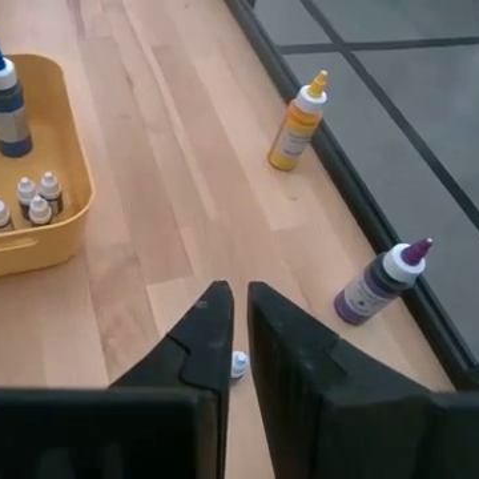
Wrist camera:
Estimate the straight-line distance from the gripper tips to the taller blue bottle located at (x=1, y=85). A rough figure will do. About 35 cm.
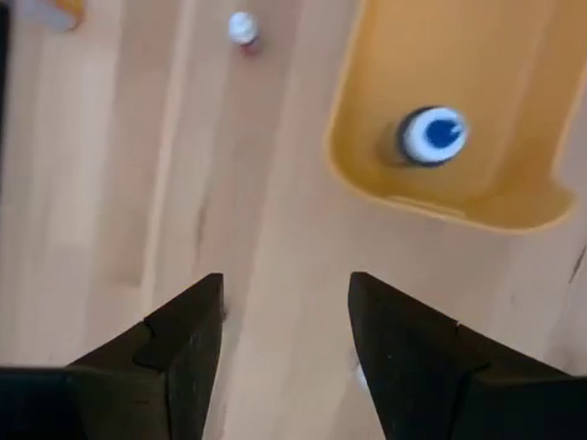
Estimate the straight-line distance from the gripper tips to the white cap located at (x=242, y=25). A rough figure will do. About 22 cm.
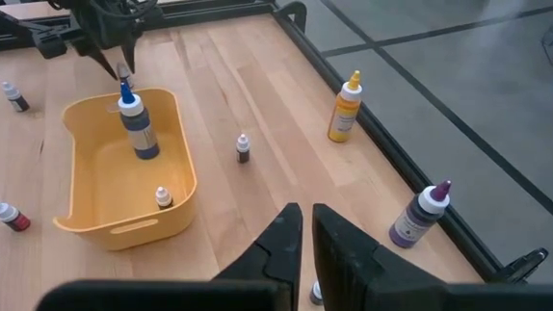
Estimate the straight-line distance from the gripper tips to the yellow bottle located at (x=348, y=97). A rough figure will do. About 36 cm.
